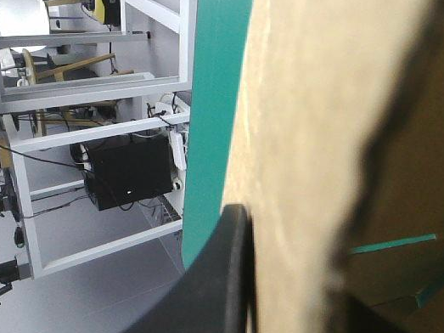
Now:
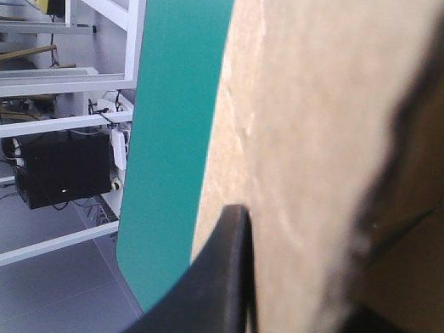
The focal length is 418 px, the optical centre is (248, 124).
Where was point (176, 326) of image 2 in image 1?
on the gripper
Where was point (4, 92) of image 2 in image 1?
[70, 100]
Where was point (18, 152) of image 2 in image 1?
[85, 157]
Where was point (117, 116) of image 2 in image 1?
[174, 118]
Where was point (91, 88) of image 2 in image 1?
[148, 92]
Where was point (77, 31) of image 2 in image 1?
[133, 38]
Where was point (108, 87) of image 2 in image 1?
[164, 90]
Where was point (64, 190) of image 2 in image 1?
[129, 192]
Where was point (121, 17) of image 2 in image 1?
[173, 21]
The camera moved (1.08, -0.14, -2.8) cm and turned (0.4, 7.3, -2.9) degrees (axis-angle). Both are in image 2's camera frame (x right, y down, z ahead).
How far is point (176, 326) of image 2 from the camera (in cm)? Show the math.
Same point in image 1: it moves with the camera, so can't triangulate
Depth by eye ≈ 6.4 cm
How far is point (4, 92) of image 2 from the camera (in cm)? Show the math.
Same point in image 1: (70, 100)
Lens distortion: small
Corrected for the turn = (70, 100) rotated by (-0.4, -7.3, 2.9) degrees = (5, 90)
Disparity in y = 90 − 92 = -2 px, too small to triangulate
Depth by eye ≈ 198.0 cm
